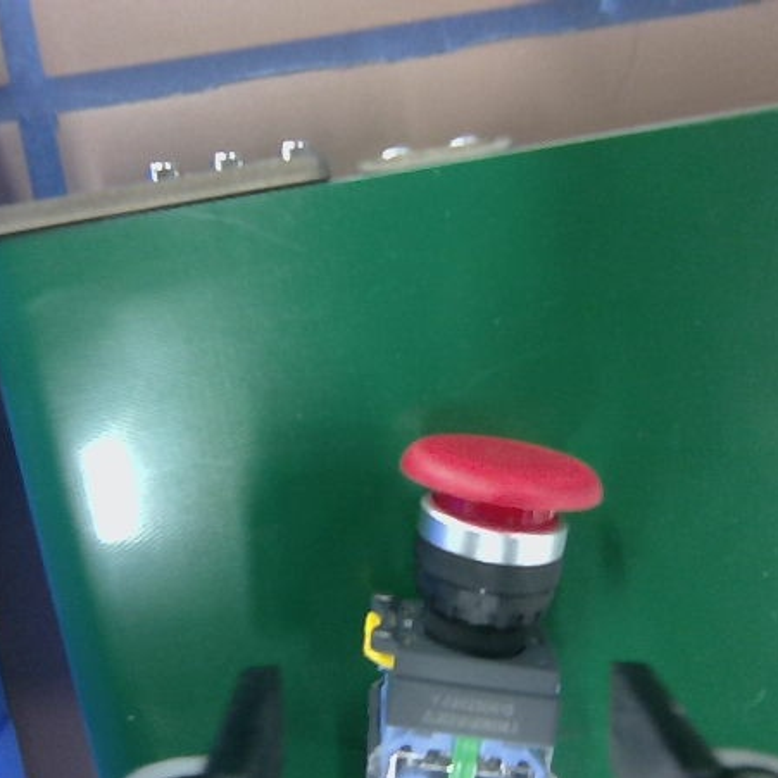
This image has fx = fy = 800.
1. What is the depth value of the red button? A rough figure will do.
About 15 cm.
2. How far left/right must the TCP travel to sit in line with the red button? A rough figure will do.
Right 1 cm.
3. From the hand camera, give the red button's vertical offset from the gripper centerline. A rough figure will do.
Up 5 cm.
